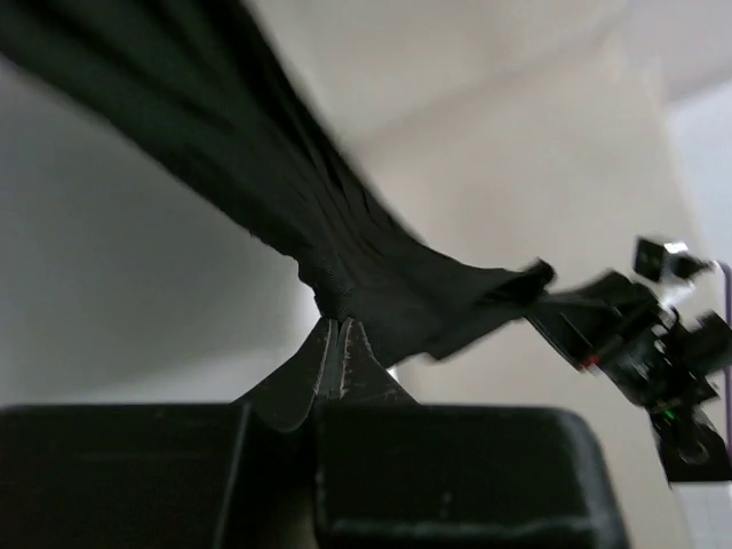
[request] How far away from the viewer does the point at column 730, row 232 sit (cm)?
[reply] 100.6cm
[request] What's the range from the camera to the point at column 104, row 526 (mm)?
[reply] 29mm
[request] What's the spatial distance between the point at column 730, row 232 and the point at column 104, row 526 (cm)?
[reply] 130.9cm
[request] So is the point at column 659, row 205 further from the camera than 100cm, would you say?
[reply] No
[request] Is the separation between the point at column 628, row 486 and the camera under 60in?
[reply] Yes
